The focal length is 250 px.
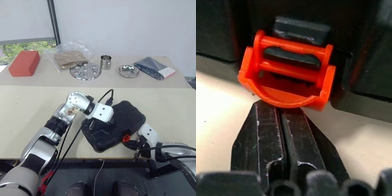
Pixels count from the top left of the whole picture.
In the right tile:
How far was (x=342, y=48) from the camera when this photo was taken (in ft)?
0.234

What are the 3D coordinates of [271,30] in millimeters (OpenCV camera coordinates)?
(-6, -19, 71)

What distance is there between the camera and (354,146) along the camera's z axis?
0.349ft

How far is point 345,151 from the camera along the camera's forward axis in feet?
0.344

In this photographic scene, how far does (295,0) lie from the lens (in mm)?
61

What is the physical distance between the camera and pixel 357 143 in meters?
0.107

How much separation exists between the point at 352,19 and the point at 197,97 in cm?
8.1

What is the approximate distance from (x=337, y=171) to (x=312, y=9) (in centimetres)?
4.2

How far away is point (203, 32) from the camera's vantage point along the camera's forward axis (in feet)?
0.213

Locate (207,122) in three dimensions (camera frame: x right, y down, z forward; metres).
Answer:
(-0.039, 0.011, 0.109)

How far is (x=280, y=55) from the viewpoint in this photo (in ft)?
0.232

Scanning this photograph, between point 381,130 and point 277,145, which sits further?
point 381,130

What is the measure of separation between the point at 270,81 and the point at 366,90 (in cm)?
3.2

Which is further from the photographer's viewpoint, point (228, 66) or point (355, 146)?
point (355, 146)

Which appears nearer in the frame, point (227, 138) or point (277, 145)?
point (277, 145)

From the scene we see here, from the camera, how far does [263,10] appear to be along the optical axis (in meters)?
0.066

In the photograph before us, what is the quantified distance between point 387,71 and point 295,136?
3.1cm
